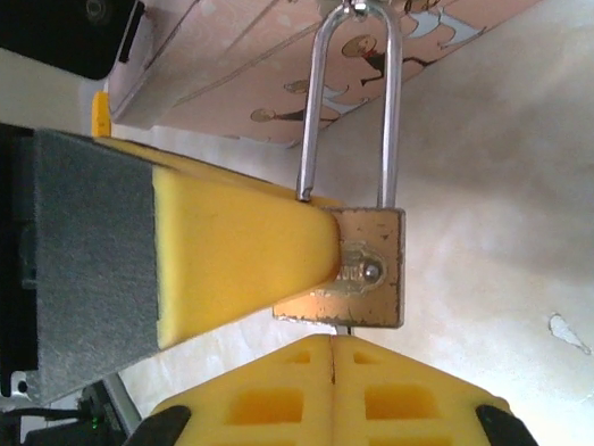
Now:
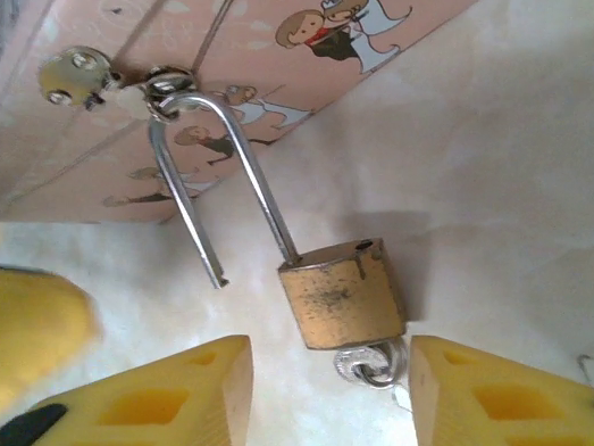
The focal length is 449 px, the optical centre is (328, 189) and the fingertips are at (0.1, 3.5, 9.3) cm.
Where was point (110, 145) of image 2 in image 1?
[284, 49]
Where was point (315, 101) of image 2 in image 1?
[491, 18]
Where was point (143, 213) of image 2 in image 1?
[281, 132]
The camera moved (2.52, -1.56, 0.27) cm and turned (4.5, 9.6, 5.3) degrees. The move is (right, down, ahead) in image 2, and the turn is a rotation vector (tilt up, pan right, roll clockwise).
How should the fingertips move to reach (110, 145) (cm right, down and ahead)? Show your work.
Same point in image 1: (284, 49)
Lens distortion: small
Without the rotation = (284, 49) rotated by (-4.5, -9.6, -5.3) degrees = (196, 91)
Disparity in x = 196 − 110 = 86 px
Pixels from centre = 196 − 328 = -132 px
Depth = (focal length × move right − pixels from centre × move ahead) / disparity = (449 × 2.52 − (-132) × 0.27) / 86 = (1131.48 − (-35.64)) / 86 = 1167.12 / 86 = 13.6 cm
Right of the camera = (x − centre x) × depth / focal length = (110 − 328) × 13.6 / 449 = -6.6 cm
Down from the camera = (y − centre y) × depth / focal length = (145 − 189) × 13.6 / 449 = -1.3 cm
From the fingertips = (right, down, depth) − fingertips = (-6.6, -1.3, 13.6) − (0.1, 3.5, 9.3) = (-6.7, -4.8, 4.3) cm
Is that point where the fingertips would close? no
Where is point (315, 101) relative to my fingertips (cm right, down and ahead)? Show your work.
Same point in image 1: (491, 18)
Lens distortion: small
Without the rotation = (491, 18) rotated by (-4.5, -9.6, -5.3) degrees = (393, 54)
Disparity in x = 393 − 315 = 78 px
Pixels from centre = 393 − 328 = 65 px
Depth = (focal length × move right − pixels from centre × move ahead) / disparity = (449 × 2.52 − 65 × 0.27) / 78 = (1131.48 − 17.55) / 78 = 1113.93 / 78 = 14.3 cm
Right of the camera = (x − centre x) × depth / focal length = (315 − 328) × 14.3 / 449 = -0.4 cm
Down from the camera = (y − centre y) × depth / focal length = (101 − 189) × 14.3 / 449 = -2.8 cm
From the fingertips = (right, down, depth) − fingertips = (-0.4, -2.8, 14.3) − (0.1, 3.5, 9.3) = (-0.5, -6.3, 5.0) cm
Is that point where the fingertips would close? no
